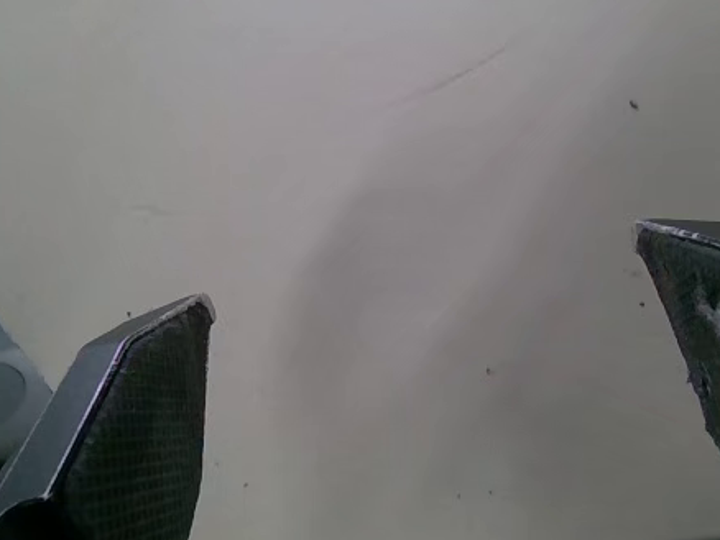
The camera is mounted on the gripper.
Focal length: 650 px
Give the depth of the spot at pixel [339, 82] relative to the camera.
16.5 cm
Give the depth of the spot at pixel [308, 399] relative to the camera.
13.8 cm
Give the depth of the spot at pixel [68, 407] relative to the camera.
6.8 cm
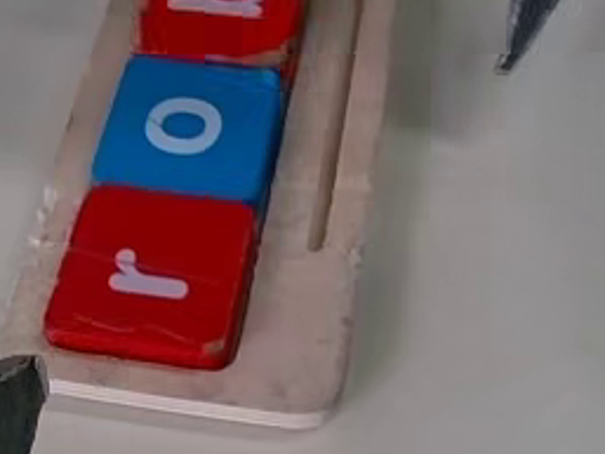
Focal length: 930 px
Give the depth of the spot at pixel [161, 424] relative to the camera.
15.2 cm
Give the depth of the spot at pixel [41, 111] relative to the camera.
18.7 cm
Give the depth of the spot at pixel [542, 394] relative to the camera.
15.8 cm
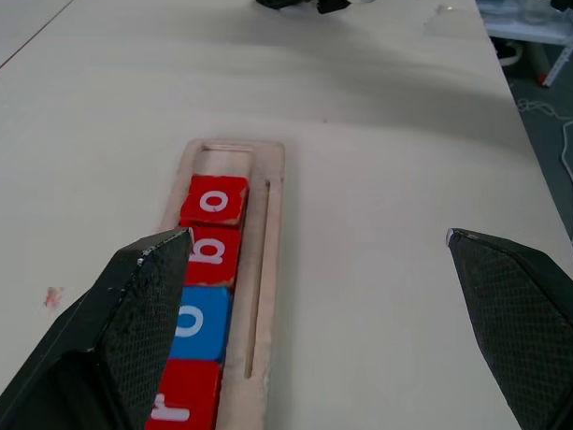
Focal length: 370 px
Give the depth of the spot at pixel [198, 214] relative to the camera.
18.0 cm
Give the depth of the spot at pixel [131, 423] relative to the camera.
6.6 cm
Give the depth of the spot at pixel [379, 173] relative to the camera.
21.8 cm
